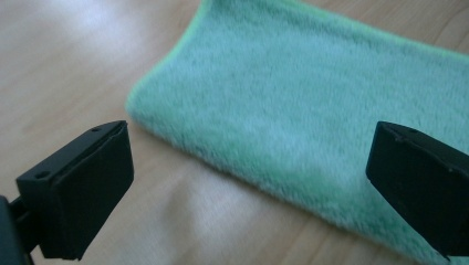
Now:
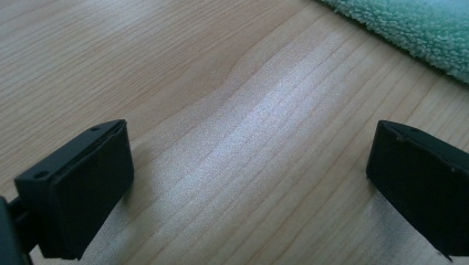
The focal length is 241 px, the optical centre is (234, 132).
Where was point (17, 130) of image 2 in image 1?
out of view
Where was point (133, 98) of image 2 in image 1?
out of view
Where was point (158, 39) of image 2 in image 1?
out of view
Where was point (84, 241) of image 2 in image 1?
on the gripper
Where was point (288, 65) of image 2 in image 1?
out of view
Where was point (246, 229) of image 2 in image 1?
out of view
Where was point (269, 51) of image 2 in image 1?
out of view
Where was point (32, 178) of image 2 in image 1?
on the gripper
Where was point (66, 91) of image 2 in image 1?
out of view
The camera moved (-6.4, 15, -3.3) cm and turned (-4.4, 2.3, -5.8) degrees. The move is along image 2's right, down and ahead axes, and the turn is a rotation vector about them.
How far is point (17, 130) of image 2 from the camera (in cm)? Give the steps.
Same point in image 1: out of view, so can't triangulate
Depth by eye ~ 10.2 cm
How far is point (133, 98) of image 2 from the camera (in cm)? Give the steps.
Same point in image 1: out of view, so can't triangulate
Depth by eye ~ 10.9 cm
